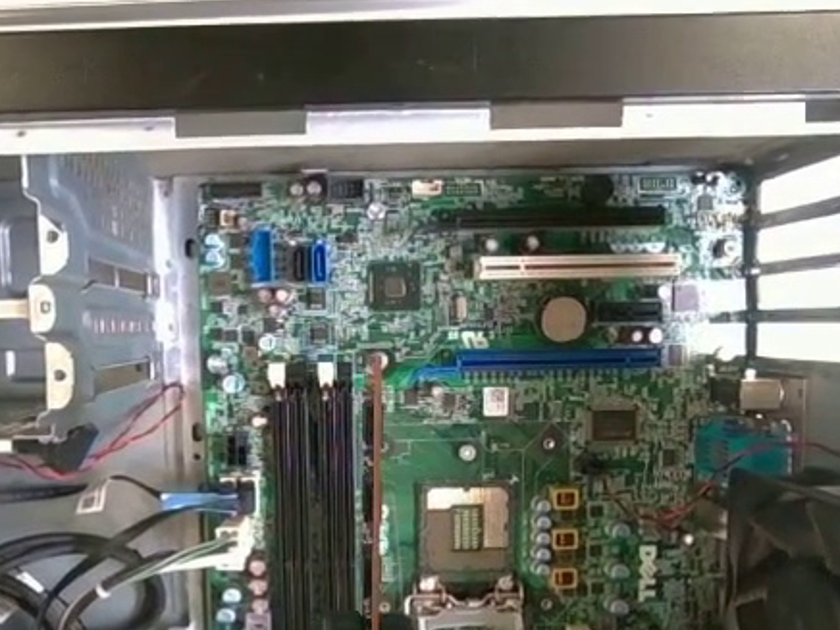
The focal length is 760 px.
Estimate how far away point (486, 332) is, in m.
0.34
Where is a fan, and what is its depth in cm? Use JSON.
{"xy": [819, 563], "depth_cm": 24.4}
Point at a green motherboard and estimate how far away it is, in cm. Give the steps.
Location: (532, 309)
Endpoints: (209, 443), (692, 443)
Size in the image = 692 - 209 = 483 px
Actual size ≈ 22.1 cm
Depth = focal length × actual size / size in the image = 760 × 22.1 / 483 = 34.8 cm
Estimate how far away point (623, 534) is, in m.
0.34
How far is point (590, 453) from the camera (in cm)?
34.4
